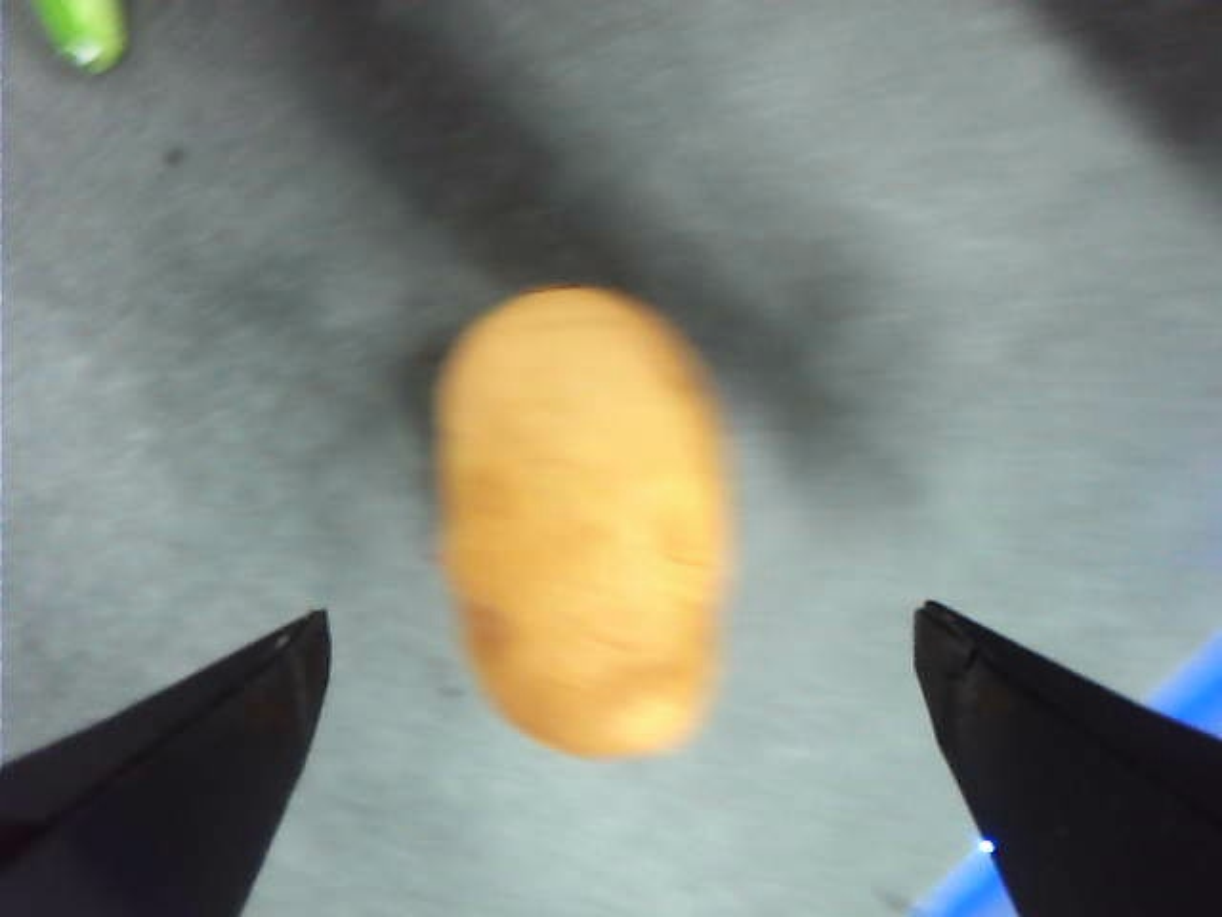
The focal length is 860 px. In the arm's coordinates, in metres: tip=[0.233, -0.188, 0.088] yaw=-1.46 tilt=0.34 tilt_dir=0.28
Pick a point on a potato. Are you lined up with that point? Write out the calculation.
Potato: pixel (583, 518)
Going straight down, the gripper lands at: (632, 606)
Offset right in the image ≈ -0.009 m
Offset up in the image ≈ 0.016 m
Image right, in the arm's axes = (cos(yaw), sin(yaw)) = (cos(-1.46), sin(-1.46)) = (0.111, -0.994)
Image up, in the arm's axes = (-sin(yaw), cos(yaw)) = (0.994, 0.111)
Move = offset right · image right + offset up · image up = -0.009 · (0.111, -0.994) + 0.016 · (0.994, 0.111) = (0.015, 0.011) m
Target = tip + move = (0.233, -0.188) + (0.015, 0.011) = (0.248, -0.177) m
Distance to move = √(0.015² + 0.011²) = 0.019 m
Lined up (within 0.02 m)? 0.019 < 0.02, so yes
